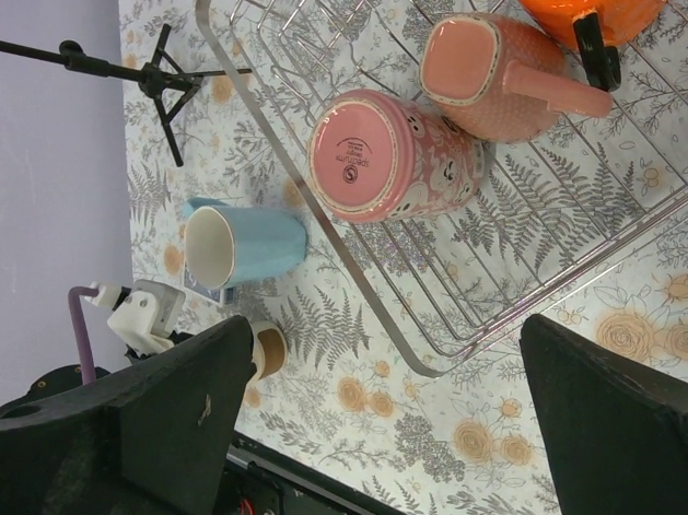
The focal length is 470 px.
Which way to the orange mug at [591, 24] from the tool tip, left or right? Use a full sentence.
The orange mug at [591, 24] lies to the gripper's right.
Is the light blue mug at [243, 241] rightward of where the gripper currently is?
no
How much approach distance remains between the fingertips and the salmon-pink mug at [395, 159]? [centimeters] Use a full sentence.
The gripper's remaining advance to be level with the salmon-pink mug at [395, 159] is 15 cm.
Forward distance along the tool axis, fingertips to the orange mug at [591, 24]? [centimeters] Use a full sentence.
Along where the gripper points, the separation between its tips and the orange mug at [591, 24] is 19 cm.
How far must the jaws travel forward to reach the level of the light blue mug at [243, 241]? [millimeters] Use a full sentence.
Counting only the direction the gripper points, the light blue mug at [243, 241] is ahead of the jaw tips by 224 mm.
